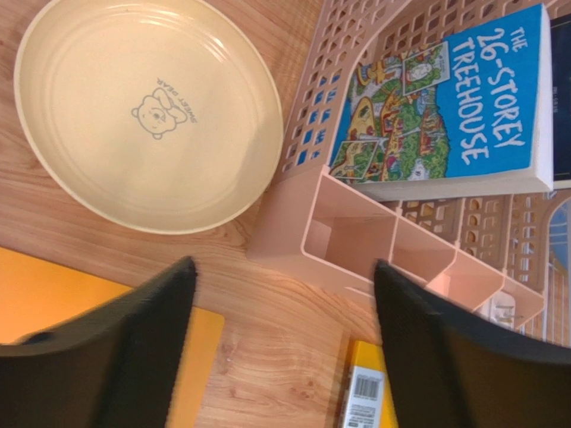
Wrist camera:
[request] I want to know how far pixel (95, 143) is from the camera.
A. 89 centimeters
B. 50 centimeters
C. 29 centimeters
D. 16 centimeters
[reply] C
[request] Where along the depth axis is the pale yellow plate at (150, 107), counting from the camera?
A. 31 centimeters
B. 61 centimeters
[reply] A
[request] Hey, which is nearer the camera, pixel (398, 242) or pixel (61, 365)?
A. pixel (398, 242)
B. pixel (61, 365)
[reply] B
[request] Camera-wise, pixel (243, 122) or pixel (13, 305), which is closer?
A. pixel (13, 305)
B. pixel (243, 122)
[reply] A
[request] Tell me the distance from the camera to pixel (570, 116).
A. 65 centimeters
B. 30 centimeters
[reply] B
[request] Depth to pixel (234, 144), please.
A. 78 centimeters
B. 34 centimeters
C. 117 centimeters
D. 52 centimeters
[reply] B
[request] Pixel (13, 305) is how far from the pale yellow plate at (150, 107)?
A. 29 centimeters
B. 17 centimeters
[reply] B
